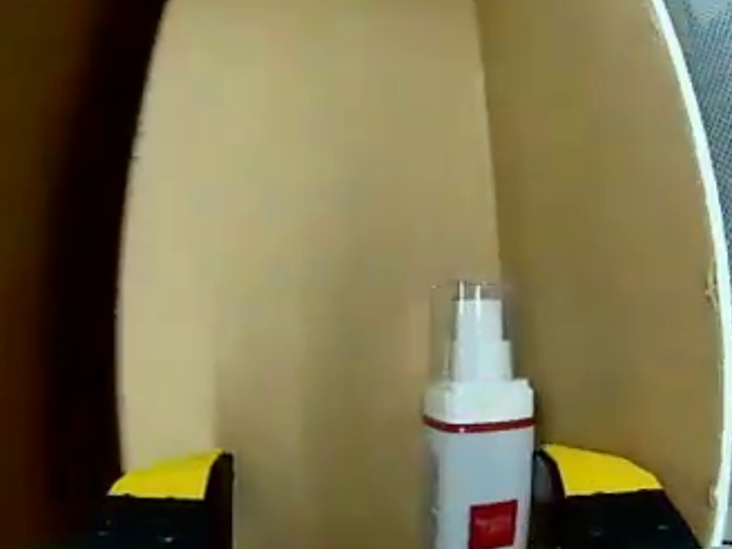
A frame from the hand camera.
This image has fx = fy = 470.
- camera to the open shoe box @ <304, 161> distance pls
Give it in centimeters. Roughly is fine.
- I'd estimate 15 centimeters.
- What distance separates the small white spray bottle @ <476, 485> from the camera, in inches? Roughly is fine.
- The small white spray bottle @ <476, 485> sits about 5 inches away.
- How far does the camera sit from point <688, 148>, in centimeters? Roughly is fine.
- 7 centimeters, roughly.
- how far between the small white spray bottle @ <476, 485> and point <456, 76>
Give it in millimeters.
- 140 millimeters
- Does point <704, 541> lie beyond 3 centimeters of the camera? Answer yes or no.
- Yes
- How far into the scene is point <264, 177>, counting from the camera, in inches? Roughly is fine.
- Around 6 inches.
